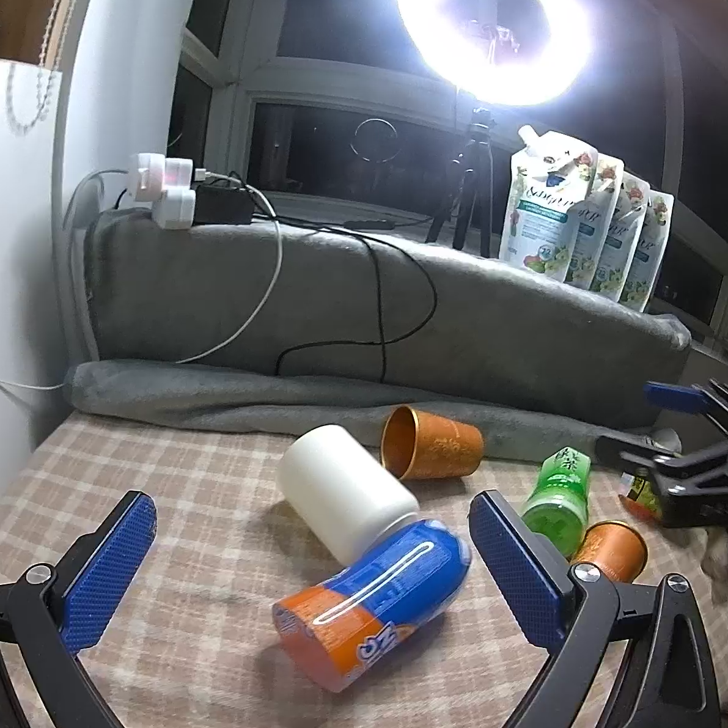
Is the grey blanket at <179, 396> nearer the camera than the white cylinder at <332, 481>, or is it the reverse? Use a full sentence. Out of the grey blanket at <179, 396> and the white cylinder at <332, 481>, closest to the camera is the white cylinder.
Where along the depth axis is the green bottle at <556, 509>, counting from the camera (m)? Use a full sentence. Measured from the camera, the green bottle at <556, 509> is 0.242 m away.
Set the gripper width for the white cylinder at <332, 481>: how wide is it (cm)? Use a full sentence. The span of the white cylinder at <332, 481> from edge to edge is 6.6 cm.
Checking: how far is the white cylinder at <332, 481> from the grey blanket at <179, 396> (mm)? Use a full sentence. The distance separating the white cylinder at <332, 481> and the grey blanket at <179, 396> is roughly 187 mm.
